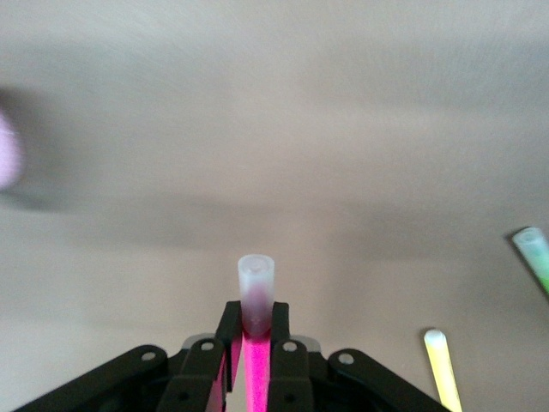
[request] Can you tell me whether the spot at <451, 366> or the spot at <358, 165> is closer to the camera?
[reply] spot at <358, 165>
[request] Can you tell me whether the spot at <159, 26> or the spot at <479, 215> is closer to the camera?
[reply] spot at <159, 26>
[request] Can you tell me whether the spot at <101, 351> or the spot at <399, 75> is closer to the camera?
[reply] spot at <399, 75>
